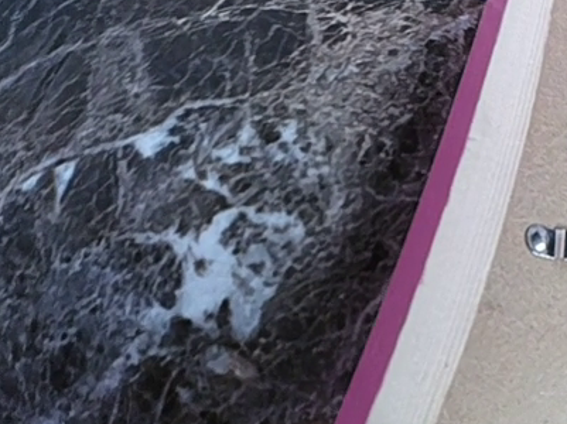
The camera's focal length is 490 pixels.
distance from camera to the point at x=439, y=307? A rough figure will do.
~10 cm
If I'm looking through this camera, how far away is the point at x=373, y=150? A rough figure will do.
~12 cm
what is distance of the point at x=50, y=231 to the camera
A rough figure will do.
~10 cm
